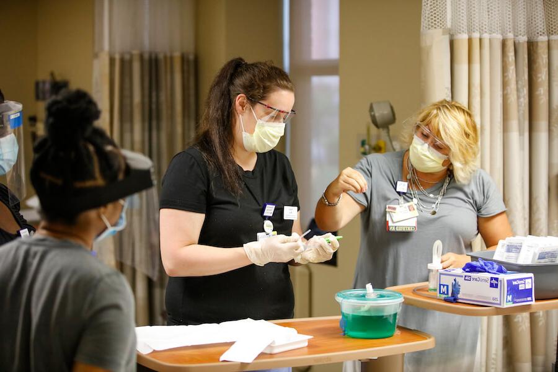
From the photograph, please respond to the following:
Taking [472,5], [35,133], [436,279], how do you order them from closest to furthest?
[436,279] < [472,5] < [35,133]

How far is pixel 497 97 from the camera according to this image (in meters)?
3.05

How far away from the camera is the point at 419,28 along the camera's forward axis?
382 centimetres

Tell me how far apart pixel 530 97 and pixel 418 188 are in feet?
3.19

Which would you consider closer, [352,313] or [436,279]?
[352,313]

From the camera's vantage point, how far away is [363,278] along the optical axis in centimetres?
267

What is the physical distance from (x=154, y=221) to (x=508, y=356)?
263cm

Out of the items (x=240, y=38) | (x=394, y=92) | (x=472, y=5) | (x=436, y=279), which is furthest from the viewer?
(x=240, y=38)

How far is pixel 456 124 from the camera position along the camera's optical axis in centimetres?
254

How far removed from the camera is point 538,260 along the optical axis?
2074 millimetres

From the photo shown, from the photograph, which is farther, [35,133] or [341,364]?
[35,133]

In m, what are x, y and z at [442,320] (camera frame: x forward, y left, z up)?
(2.53, -0.64, -0.53)

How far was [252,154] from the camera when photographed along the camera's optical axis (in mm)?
2305

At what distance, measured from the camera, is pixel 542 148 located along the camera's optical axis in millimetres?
3135

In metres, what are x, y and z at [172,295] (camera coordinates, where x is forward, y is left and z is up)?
(2.18, 0.36, -0.37)

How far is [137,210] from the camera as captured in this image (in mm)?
4605

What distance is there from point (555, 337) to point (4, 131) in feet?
8.66

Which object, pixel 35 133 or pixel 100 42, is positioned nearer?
pixel 100 42

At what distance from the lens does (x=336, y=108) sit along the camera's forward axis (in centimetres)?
447

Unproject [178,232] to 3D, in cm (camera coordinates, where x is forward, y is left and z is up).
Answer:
(200, 31, -14)

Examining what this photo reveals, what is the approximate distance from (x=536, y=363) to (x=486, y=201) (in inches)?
41.5

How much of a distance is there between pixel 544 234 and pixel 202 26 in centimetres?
300

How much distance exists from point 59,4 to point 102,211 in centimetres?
505
